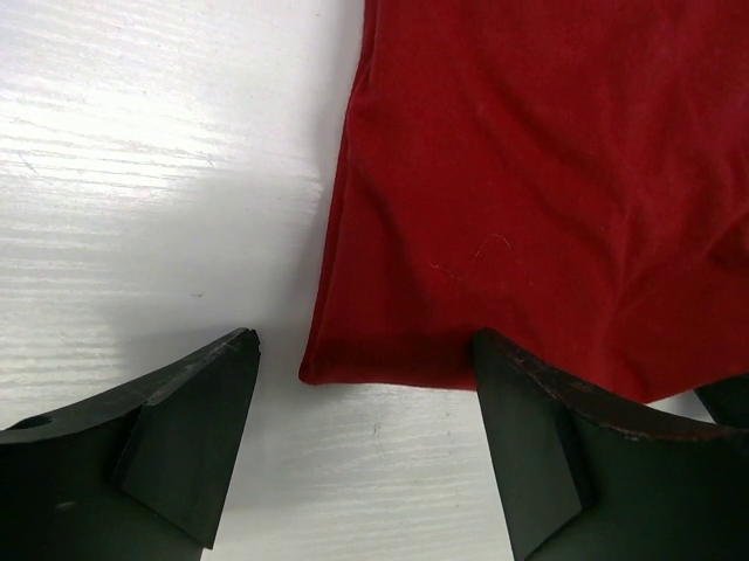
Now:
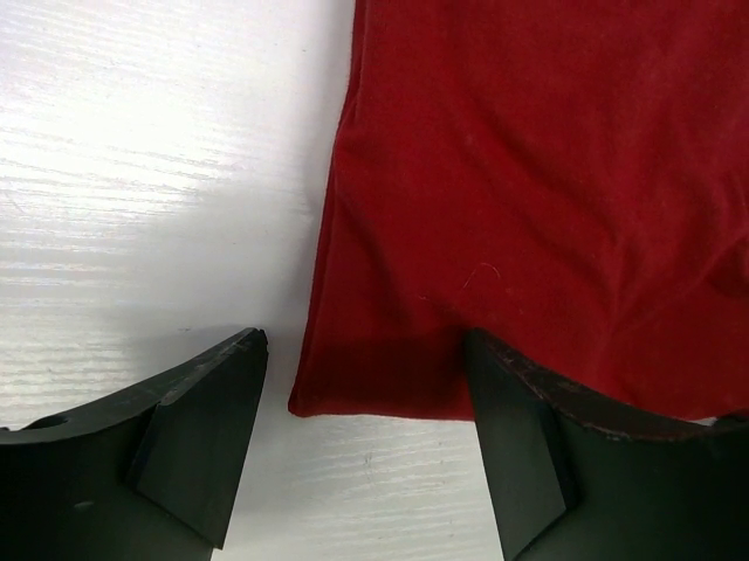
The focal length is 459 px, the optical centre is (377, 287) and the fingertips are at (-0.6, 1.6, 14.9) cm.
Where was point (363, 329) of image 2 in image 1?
[375, 296]
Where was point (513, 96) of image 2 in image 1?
[524, 66]
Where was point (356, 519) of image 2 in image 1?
[364, 488]
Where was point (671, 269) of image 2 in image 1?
[675, 244]
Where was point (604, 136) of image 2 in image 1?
[614, 108]
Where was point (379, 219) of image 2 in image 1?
[391, 188]
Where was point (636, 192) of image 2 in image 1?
[644, 165]
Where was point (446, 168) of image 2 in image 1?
[457, 138]
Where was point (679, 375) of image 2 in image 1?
[682, 350]
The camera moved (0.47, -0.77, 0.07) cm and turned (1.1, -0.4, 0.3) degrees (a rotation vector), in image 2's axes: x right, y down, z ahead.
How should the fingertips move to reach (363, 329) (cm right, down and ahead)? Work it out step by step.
Match in image 1: (375, 296)
Lens distortion: small
Corrected for the turn = (375, 296) rotated by (-1.1, 0.4, -0.3) degrees = (378, 305)
Parallax in y = 305 - 329 = -24 px
Pixels from centre = 305 - 287 = 18 px
Depth = (focal length · move down - pixels from centre · move ahead) / parallax = (459 · (-0.77) - 18 · 0.07) / (-24) = (-353.43 - 1.26) / (-24) = -354.69 / (-24) = 14.8 cm
Right of the camera = (x - centre x) · depth / focal length = (363 - 377) · 14.8 / 459 = -0.5 cm
Down from the camera = (y - centre y) · depth / focal length = (329 - 287) · 14.8 / 459 = 1.4 cm
From the fingertips = (right, down, depth) - fingertips = (-0.5, 1.4, 14.8) - (-0.6, 1.6, 14.9) = (0.1, -0.2, -0.1) cm
Between the fingers? yes
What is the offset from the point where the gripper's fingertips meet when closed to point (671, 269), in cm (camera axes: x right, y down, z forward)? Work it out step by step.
Match in image 1: (675, 244)
Lens distortion: small
Corrected for the turn = (675, 244) rotated by (-1.1, 0.4, -0.3) degrees = (679, 251)
Parallax in y = 251 - 269 = -18 px
Pixels from centre = 251 - 287 = -36 px
Depth = (focal length · move down - pixels from centre · move ahead) / parallax = (459 · (-0.77) - (-36) · 0.07) / (-18) = (-353.43 - (-2.52)) / (-18) = -350.91 / (-18) = 19.5 cm
Right of the camera = (x - centre x) · depth / focal length = (671 - 377) · 19.5 / 459 = 12.5 cm
Down from the camera = (y - centre y) · depth / focal length = (269 - 287) · 19.5 / 459 = -0.8 cm
From the fingertips = (right, down, depth) - fingertips = (12.5, -0.8, 19.5) - (-0.6, 1.6, 14.9) = (13.1, -2.4, 4.6) cm
Between the fingers? no
